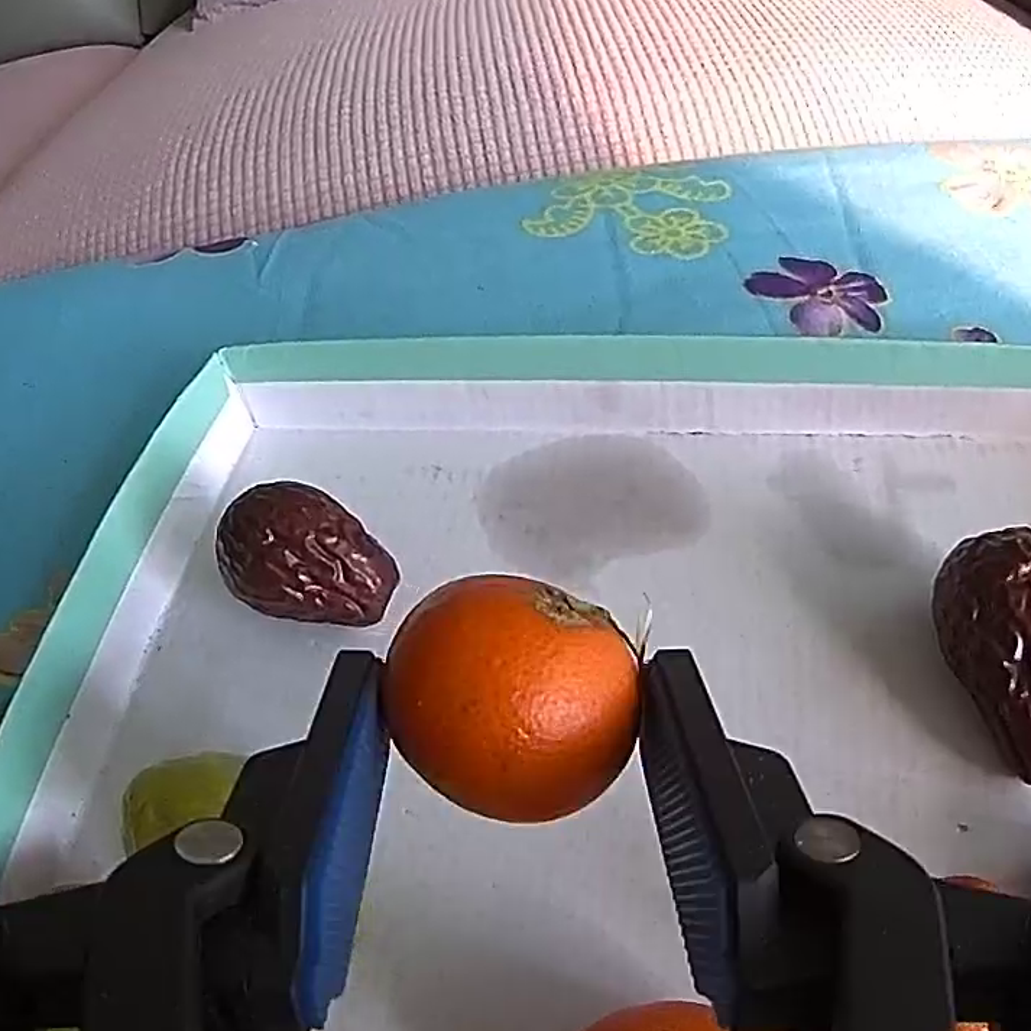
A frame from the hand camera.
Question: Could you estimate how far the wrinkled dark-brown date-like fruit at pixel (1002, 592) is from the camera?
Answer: About 6.3 inches.

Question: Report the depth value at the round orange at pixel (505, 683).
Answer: About 4.1 inches.

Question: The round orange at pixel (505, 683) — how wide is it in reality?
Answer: About 1.3 inches.

